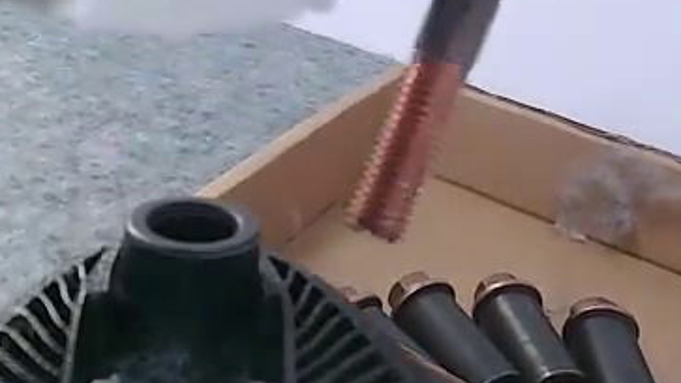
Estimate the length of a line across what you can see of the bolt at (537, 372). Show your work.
Physical size ≈ 1.5 cm
Edge pixels: (519, 382), (569, 356)
Size in pixels = sqrt((569 - 519)^2 + (382 - 356)^2) = 56 px
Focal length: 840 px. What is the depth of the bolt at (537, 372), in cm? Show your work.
Depth = focal length * physical size / size in pixels = 840 * 1.5 / 56 = 22.5 cm
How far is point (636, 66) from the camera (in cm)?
40.2
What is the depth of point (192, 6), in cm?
6.4
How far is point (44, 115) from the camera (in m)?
0.34
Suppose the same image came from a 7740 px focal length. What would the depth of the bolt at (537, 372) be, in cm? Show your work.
Depth = focal length * physical size / size in pixels = 7740 * 1.5 / 56 = 207.3 cm
